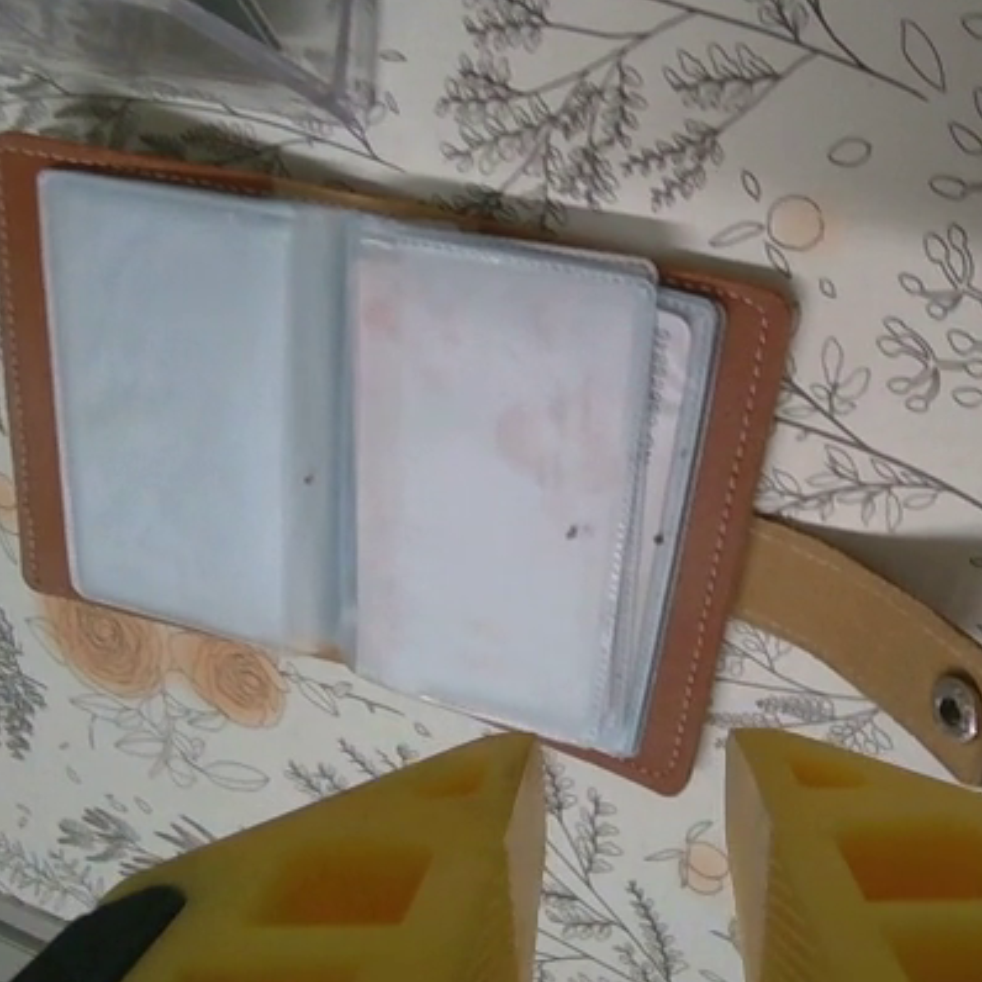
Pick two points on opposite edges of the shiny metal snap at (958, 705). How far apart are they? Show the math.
Actual size: about 1.0 cm
Opposite edges: (958, 674), (958, 741)
Size in pixels = 741 - 674 = 67 px
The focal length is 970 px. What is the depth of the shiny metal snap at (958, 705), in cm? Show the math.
Depth = focal length * actual size / size in pixels = 970 * 1.0 / 67 = 14.5 cm
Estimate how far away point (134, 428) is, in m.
0.20
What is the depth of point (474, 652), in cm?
19.0
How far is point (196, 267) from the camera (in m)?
0.18
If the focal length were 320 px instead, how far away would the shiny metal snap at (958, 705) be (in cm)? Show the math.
Depth = focal length * actual size / size in pixels = 320 * 1.0 / 67 = 4.8 cm
